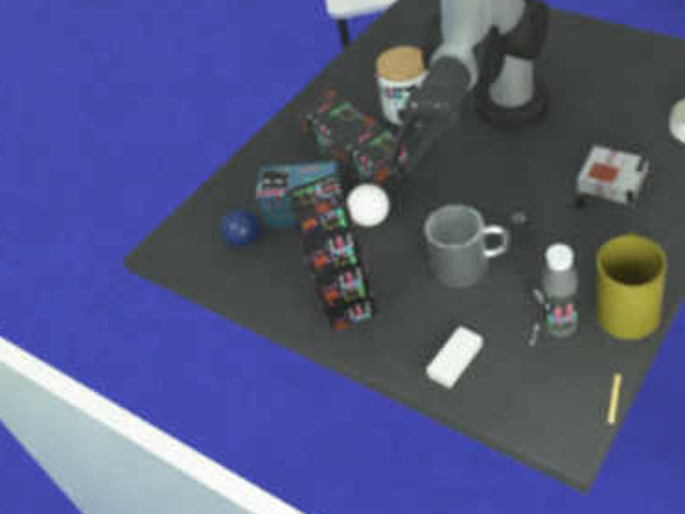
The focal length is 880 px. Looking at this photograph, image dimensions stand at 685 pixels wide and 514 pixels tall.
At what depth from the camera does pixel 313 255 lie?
1.13 metres

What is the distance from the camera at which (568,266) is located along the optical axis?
3.509ft

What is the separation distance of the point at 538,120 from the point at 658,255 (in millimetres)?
418

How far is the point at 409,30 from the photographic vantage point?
1.68 m

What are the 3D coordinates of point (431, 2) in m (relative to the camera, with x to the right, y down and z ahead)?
(0.180, -0.515, 1.734)

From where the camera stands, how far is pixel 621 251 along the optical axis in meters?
1.13

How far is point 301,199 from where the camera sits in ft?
3.64

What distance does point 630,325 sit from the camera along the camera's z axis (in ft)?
3.66

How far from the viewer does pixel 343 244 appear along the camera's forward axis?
3.708 ft

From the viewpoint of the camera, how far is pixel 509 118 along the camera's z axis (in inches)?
55.83

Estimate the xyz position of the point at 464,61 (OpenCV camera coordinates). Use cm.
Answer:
(18.2, -29.1, 127.4)

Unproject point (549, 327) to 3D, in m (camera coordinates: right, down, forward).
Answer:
(0.277, 0.093, 1.159)

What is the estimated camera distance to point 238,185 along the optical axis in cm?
147.8
